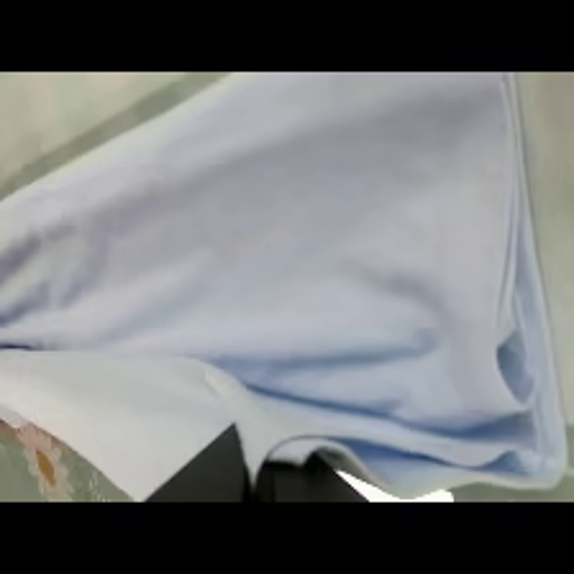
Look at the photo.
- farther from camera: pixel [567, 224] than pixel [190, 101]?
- no
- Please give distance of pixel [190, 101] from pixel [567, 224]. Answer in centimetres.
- ~18.0 cm
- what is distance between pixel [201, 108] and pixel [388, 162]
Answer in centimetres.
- ~10.2 cm
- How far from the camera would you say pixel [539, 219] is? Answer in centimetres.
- ~19.7 cm
